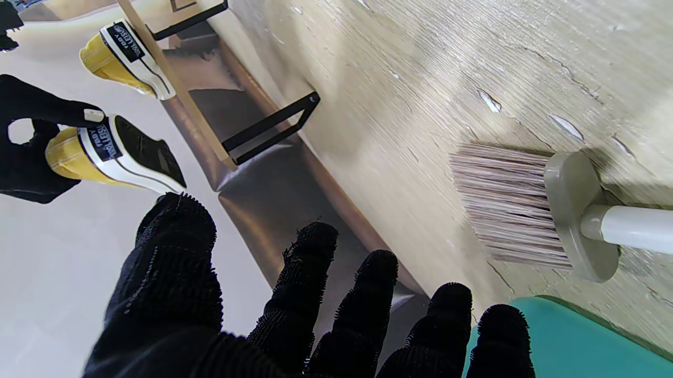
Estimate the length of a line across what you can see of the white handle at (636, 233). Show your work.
Real size: about 1.7 cm
Edges: (635, 247), (639, 208)
Apparent size = sqrt((639 - 635)^2 + (247 - 208)^2) = 39 px
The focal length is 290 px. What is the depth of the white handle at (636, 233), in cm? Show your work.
Distance from the camera = focal length * real size / apparent size = 290 * 1.7 / 39 = 12.6 cm
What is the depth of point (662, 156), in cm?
11.3
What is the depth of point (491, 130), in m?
0.181
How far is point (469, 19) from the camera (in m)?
0.153
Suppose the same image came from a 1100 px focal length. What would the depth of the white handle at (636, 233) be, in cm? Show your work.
Distance from the camera = focal length * real size / apparent size = 1100 * 1.7 / 39 = 47.9 cm
